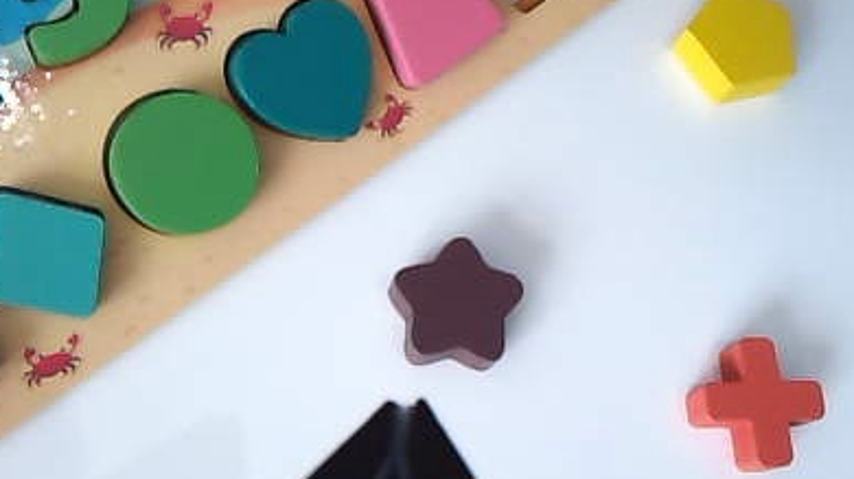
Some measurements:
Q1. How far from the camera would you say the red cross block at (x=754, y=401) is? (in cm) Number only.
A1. 26.1

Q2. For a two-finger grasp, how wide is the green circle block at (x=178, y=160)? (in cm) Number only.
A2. 3.6

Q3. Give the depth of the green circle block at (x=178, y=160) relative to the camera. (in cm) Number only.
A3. 24.4

